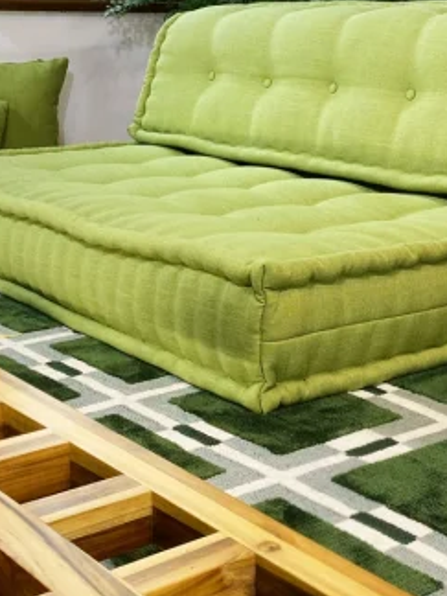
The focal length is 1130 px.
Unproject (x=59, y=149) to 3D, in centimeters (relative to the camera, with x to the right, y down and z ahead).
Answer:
(-48, -44, 336)

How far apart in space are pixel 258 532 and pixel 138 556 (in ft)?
1.39

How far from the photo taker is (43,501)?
48.6 inches

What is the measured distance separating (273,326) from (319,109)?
112cm

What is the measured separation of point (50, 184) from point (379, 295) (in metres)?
1.03

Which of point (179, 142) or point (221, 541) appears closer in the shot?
point (221, 541)

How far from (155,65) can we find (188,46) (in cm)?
18

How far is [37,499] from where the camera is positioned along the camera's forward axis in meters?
1.34

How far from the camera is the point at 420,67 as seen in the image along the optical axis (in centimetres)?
263

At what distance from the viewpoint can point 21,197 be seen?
8.65ft

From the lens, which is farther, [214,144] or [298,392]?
[214,144]

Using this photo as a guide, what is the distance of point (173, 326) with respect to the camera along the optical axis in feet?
6.89

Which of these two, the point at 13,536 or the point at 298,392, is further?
the point at 298,392

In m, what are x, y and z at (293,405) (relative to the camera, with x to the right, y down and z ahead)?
(0.12, 0.18, 1.97)

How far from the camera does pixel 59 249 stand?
242 cm

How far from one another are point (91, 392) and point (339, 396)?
44 cm

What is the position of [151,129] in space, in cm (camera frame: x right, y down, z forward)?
(-22, -52, 349)

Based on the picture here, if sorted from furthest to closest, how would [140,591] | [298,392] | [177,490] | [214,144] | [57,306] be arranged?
1. [214,144]
2. [57,306]
3. [298,392]
4. [177,490]
5. [140,591]

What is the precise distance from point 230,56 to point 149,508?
2.22 meters

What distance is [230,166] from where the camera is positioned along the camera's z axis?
3031 mm

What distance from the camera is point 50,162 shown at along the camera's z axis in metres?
3.14

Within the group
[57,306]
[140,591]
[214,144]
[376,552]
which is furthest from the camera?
[214,144]

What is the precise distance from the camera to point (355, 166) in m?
2.72
